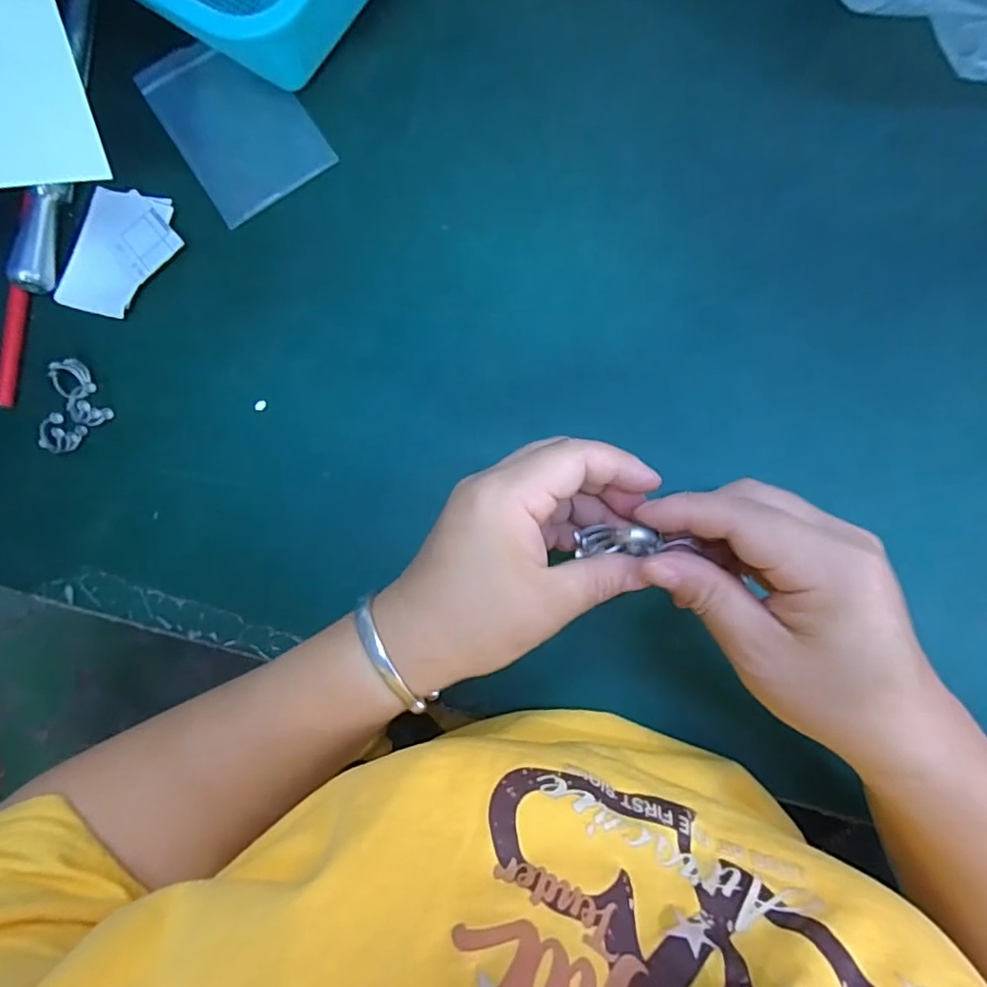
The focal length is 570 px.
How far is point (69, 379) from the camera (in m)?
0.33
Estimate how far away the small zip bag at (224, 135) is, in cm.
35.4
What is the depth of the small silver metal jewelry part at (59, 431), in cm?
33.3
